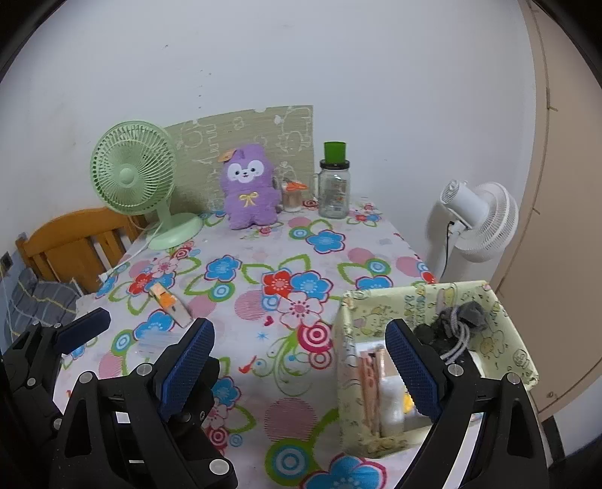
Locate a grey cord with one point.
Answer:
[455, 327]

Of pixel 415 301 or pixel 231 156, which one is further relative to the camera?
pixel 231 156

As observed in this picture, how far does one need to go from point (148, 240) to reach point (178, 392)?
1.876 feet

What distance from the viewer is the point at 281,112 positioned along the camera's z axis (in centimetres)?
53.0

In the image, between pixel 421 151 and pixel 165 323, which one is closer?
pixel 165 323

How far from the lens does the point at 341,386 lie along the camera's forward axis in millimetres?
183

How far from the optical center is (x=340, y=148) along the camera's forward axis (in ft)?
1.573

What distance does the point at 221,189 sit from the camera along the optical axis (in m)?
0.635

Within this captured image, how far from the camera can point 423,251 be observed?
2.830 feet

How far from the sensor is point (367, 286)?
373mm

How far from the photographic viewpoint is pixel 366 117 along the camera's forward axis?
0.553 metres

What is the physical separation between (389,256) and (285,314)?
24.1cm

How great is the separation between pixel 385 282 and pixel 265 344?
223mm

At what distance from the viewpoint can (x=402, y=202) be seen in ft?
2.380

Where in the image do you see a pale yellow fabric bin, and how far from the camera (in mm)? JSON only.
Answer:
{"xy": [432, 300], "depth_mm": 232}

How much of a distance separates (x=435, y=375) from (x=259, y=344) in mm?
265

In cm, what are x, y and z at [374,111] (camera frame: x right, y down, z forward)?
(21.7, -41.9, 54.3)

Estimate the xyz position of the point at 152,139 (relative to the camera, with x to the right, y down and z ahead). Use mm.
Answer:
(-288, -233, 345)

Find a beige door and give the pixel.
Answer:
(564,188)

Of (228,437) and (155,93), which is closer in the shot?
(228,437)
